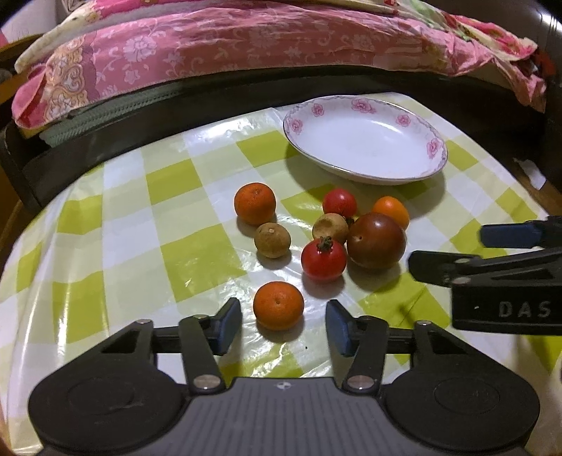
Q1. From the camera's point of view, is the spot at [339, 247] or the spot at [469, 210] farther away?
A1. The spot at [469, 210] is deeper.

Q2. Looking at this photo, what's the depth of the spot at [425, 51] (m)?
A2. The depth is 0.341 metres.

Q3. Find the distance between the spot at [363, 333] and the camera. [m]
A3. Around 0.093 metres.

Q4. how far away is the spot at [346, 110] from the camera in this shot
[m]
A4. It's roughly 0.308 metres from the lens.

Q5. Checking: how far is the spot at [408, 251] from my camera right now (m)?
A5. Roughly 0.198 metres.

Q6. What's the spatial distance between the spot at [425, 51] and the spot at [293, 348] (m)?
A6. Approximately 0.539 metres.

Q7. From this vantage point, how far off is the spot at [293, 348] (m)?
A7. It's roughly 0.153 metres from the lens.

